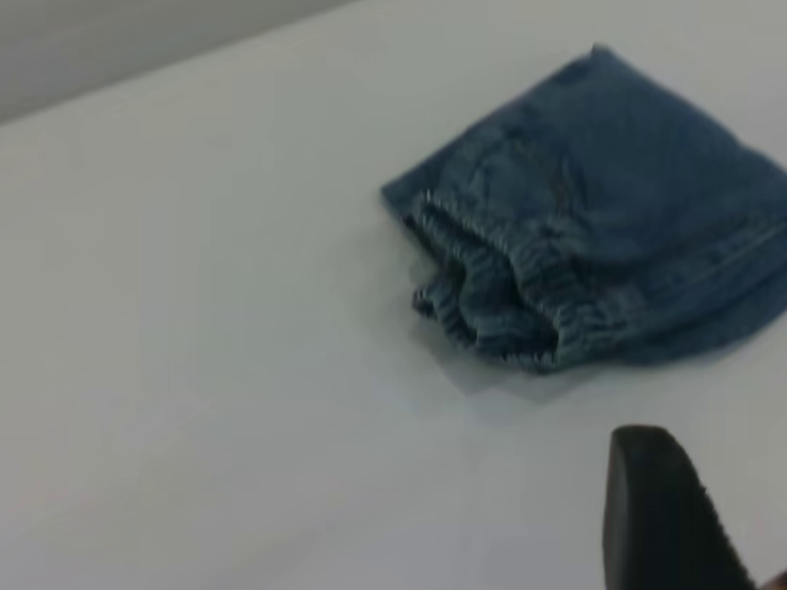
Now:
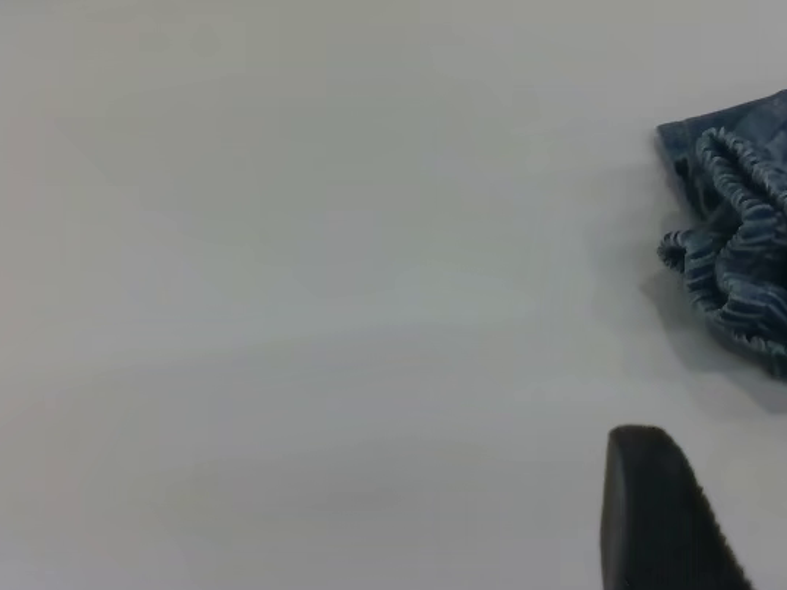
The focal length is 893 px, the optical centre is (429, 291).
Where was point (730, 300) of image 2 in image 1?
[479, 336]
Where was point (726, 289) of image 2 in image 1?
[473, 326]
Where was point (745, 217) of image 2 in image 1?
[468, 265]
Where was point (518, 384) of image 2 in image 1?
[335, 461]
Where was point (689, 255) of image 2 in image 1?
[437, 307]
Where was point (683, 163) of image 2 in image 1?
[410, 218]
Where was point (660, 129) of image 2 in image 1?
[383, 190]
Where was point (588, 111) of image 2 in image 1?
[317, 190]
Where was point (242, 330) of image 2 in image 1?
[70, 507]
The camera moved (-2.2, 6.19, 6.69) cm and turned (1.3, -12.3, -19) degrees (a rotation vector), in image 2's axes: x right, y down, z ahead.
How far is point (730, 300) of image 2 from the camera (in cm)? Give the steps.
Match in image 1: (479, 336)
Lens distortion: small
Corrected for the turn = (479, 336) rotated by (-1.3, 12.3, 19) degrees = (652, 405)
Shift in y = 405 - 300 = 105 px
Pixels from centre = 405 - 291 = 114 px
Depth = (focal length * move down - pixels from centre * move ahead) / shift = (893 * 6.19 - 114 * 6.69) / 105 = (5527.67 - 762.66) / 105 = 4765.01 / 105 = 45.4 cm
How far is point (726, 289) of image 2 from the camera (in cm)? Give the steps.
Match in image 1: (473, 326)
Lens distortion: small
Corrected for the turn = (473, 326) rotated by (-1.3, 12.3, 19) degrees = (649, 393)
Shift in y = 393 - 289 = 104 px
Pixels from centre = 393 - 291 = 102 px
Depth = (focal length * move down - pixels from centre * move ahead) / shift = (893 * 6.19 - 102 * 6.69) / 104 = (5527.67 - 682.38) / 104 = 4845.29 / 104 = 46.6 cm
